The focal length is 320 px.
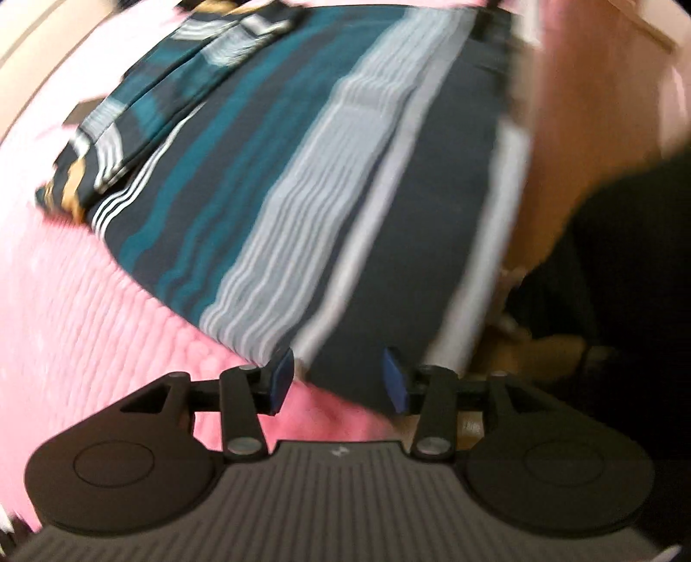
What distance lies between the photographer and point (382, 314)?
173 millimetres

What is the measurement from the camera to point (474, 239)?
17.8 centimetres

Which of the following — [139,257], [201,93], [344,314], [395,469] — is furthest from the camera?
[201,93]

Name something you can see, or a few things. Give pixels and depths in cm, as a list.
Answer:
- pink textured cover [87,303]: 23.7 cm
- striped shirt [302,186]: 21.0 cm

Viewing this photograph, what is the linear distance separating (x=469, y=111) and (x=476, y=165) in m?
0.055

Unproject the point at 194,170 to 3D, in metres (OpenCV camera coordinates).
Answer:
(-0.127, -0.096, 0.243)

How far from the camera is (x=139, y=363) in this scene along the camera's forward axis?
0.200 m

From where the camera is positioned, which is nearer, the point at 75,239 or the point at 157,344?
the point at 157,344

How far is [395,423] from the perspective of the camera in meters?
0.160

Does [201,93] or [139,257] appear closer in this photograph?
[139,257]

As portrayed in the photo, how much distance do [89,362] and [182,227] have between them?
0.499ft

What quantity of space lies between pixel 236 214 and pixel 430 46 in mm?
240

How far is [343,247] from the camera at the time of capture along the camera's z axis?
18.9 cm

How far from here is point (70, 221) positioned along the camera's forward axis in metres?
0.291

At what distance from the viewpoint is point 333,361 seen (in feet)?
0.551

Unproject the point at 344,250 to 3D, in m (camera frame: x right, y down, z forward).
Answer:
(0.000, -0.019, 0.188)

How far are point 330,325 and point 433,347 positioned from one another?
0.057 metres

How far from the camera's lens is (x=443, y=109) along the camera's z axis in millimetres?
212
